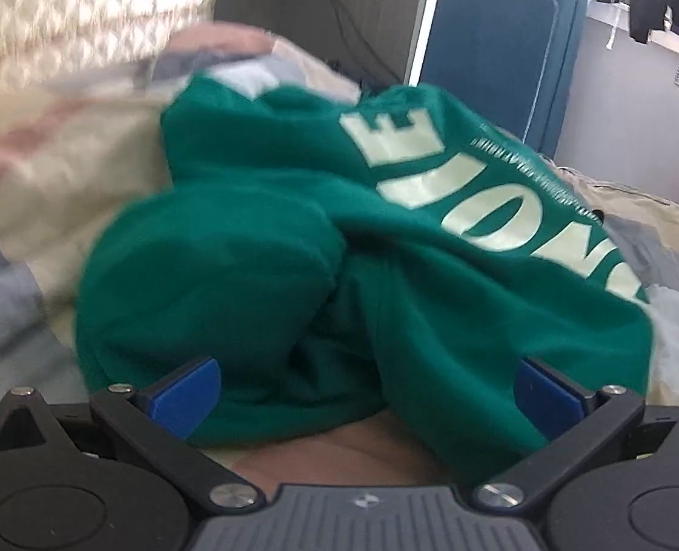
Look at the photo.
How far are pixel 581,412 and pixel 592,49 from each other (centimeters)? 233.0 centimeters
How far are pixel 424,293 and pixel 632,112 from each other (centimeters)? 225.1 centimeters
How far are pixel 451,3 and pixel 152,134 from each other (centimeters)? 115.7 centimeters
Check: pixel 632,112 nearer than 90 centimeters to camera? no
So how far away from us is pixel 581,412 in this picture (centimeters)? 9.3 centimeters
